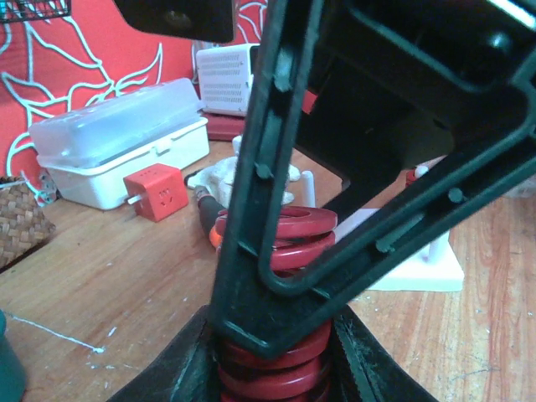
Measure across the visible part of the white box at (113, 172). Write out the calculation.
Physical span ≈ 26.7 cm
Edge pixels: (57, 186), (208, 150)
Apparent span = √((208 - 57)² + (186 - 150)²) = 155 px
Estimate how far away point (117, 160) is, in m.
0.484
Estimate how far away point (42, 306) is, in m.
0.331
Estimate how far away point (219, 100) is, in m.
0.742
